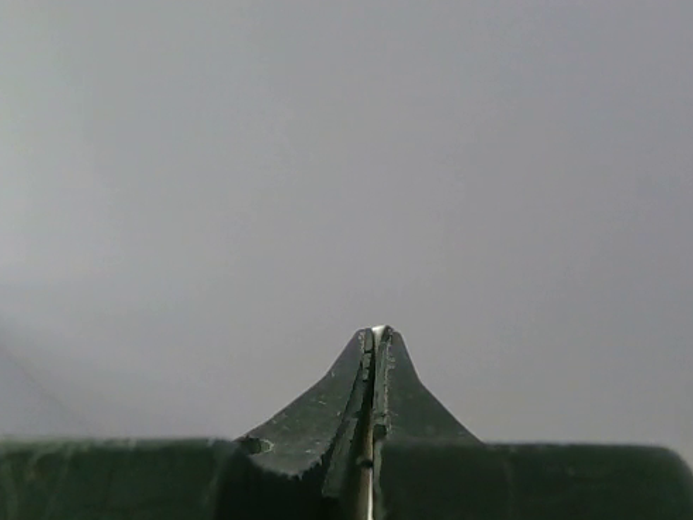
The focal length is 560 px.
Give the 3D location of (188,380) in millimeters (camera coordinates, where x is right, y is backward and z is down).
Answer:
(-248, -896, 191)

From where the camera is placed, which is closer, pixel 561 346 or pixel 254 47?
pixel 254 47

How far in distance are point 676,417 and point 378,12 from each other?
0.647 m

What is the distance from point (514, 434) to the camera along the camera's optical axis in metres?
0.796

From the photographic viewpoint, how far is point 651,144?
578 millimetres

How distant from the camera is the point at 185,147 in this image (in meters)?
0.706

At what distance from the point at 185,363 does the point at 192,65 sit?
449 millimetres

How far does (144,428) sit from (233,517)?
3.389 feet

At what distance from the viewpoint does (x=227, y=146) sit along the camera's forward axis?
2.273ft

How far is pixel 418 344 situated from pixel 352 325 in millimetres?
96

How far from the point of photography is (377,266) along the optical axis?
726 mm

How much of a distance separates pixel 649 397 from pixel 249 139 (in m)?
0.624

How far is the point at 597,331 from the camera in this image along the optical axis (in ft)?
2.268

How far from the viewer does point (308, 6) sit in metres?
0.595

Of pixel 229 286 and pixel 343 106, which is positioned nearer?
pixel 343 106

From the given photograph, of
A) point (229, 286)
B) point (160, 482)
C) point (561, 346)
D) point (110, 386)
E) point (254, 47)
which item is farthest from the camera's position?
point (110, 386)

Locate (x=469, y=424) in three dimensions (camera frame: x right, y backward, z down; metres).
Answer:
(0.183, -0.807, 0.245)

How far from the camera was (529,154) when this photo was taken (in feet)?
2.019

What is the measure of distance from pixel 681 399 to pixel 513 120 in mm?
444

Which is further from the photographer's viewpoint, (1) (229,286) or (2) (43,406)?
(2) (43,406)

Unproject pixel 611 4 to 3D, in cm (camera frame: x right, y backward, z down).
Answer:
(26.1, -52.9, -25.2)

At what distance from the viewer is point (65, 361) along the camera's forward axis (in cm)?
94.3

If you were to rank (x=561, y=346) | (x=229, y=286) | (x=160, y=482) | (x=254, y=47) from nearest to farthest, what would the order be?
(x=160, y=482), (x=254, y=47), (x=561, y=346), (x=229, y=286)
